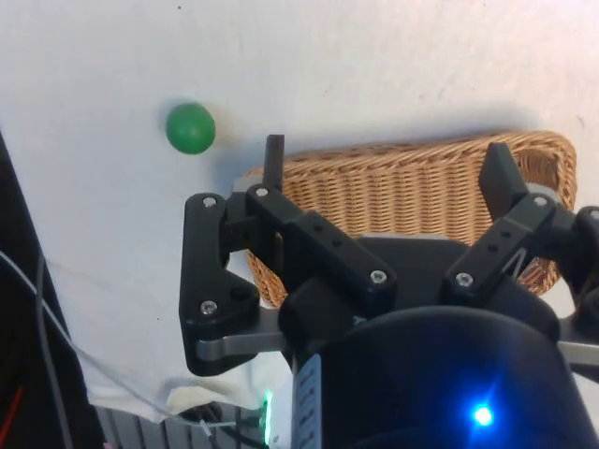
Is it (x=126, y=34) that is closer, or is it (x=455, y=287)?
(x=455, y=287)

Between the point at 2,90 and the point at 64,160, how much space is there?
0.083 m

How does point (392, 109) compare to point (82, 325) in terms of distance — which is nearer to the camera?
point (392, 109)

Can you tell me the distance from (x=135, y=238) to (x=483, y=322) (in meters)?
0.559

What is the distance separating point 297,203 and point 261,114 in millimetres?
100

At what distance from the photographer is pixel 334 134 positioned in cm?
52.6

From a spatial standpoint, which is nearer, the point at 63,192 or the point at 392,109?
the point at 392,109

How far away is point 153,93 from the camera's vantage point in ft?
1.656

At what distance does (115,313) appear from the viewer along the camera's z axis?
0.724m

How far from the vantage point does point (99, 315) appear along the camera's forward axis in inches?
28.67

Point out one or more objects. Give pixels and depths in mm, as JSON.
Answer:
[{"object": "basket", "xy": [412, 186], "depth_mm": 553}]

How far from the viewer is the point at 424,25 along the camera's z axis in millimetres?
453

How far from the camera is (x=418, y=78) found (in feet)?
1.588

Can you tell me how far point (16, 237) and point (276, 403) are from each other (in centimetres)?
41.4

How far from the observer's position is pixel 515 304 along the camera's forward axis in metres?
0.135

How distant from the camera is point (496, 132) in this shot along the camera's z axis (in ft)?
1.696

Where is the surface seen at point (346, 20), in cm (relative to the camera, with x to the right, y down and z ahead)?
(3.6, -17.0, 45.3)

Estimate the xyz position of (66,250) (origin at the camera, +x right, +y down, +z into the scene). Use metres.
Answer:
(-0.264, 0.018, 0.646)
